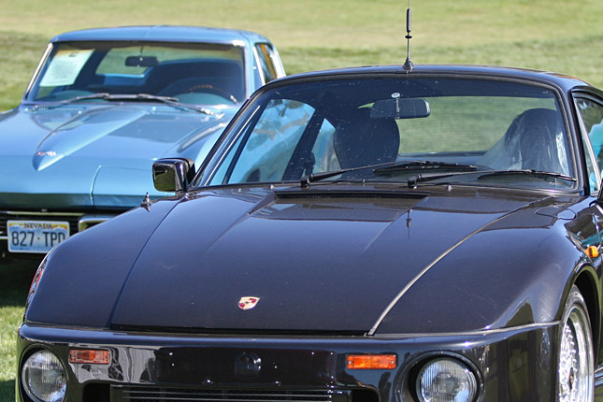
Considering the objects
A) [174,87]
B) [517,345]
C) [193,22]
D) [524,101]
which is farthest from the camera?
[193,22]

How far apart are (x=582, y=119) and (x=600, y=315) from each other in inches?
55.8

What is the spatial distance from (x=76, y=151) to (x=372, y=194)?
5.95m

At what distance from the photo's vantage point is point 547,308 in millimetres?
7970

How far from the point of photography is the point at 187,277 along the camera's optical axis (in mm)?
8265

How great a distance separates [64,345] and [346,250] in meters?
0.98

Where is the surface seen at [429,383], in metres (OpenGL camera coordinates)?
(0.38, -0.54, -7.65)

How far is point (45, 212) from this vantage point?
14.8 metres

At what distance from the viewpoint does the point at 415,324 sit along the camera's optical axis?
767 centimetres

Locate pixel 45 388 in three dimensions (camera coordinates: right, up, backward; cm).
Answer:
(-82, -60, -824)

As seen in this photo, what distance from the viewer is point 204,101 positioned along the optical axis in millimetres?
17739

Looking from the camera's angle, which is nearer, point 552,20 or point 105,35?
point 105,35

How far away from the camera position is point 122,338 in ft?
25.8

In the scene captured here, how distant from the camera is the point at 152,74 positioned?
18247mm

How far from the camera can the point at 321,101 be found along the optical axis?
10.5 m

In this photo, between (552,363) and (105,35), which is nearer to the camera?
(552,363)

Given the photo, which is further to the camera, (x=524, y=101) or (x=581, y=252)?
(x=524, y=101)

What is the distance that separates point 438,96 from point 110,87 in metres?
8.24

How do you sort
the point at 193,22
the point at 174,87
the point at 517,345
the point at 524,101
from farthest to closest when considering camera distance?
the point at 193,22 → the point at 174,87 → the point at 524,101 → the point at 517,345

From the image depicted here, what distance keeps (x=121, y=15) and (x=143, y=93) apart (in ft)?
122

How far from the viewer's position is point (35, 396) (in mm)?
8296

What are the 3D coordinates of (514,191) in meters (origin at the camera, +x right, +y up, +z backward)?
(0.79, 0.04, -9.56)

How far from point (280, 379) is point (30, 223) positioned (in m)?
7.30
